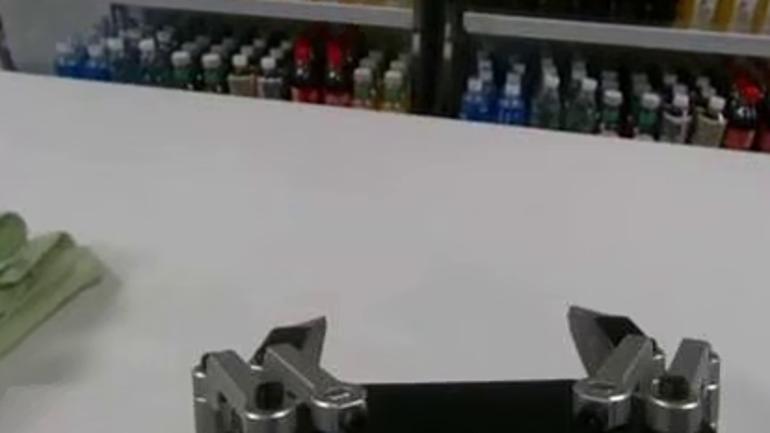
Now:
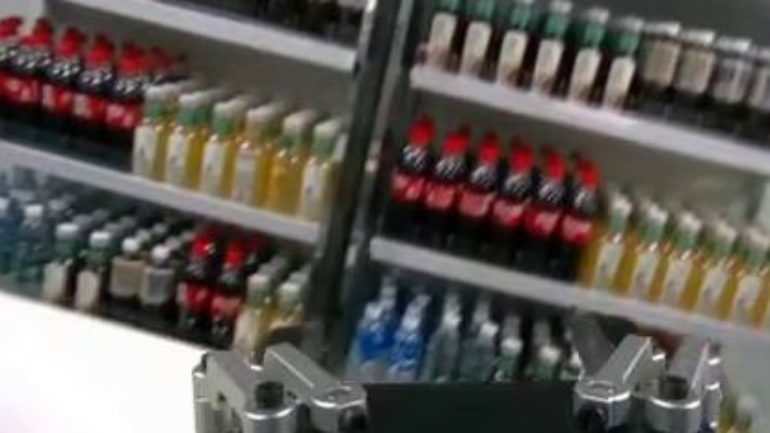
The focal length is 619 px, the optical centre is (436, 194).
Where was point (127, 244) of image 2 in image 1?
[236, 60]
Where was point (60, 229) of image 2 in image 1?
[174, 58]
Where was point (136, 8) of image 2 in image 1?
out of view
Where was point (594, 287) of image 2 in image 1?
[693, 25]
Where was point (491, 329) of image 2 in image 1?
[592, 84]
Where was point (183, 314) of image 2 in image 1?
hidden
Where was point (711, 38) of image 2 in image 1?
out of view
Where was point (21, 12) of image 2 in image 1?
out of view
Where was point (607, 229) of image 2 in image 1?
out of view
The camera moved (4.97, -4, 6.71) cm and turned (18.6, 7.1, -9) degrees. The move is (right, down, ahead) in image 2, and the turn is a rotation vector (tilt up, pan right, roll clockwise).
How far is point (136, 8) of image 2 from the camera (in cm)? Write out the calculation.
Same point in image 1: out of view, so can't triangulate
Depth by eye: about 123.6 cm
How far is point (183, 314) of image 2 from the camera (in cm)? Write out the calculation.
Same point in image 1: hidden, so can't triangulate
Depth by eye: about 131.6 cm
